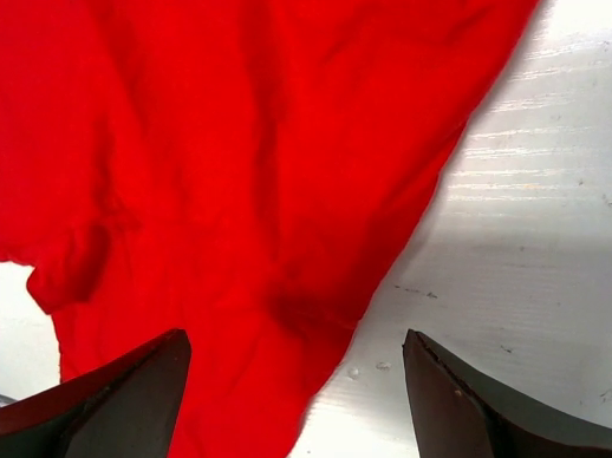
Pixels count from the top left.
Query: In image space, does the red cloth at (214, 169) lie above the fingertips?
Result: Yes.
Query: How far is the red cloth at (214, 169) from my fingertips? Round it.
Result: The fingertips are 7 cm from the red cloth at (214, 169).
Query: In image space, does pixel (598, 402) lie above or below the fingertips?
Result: Pixel (598, 402) appears below the fingertips in the picture.
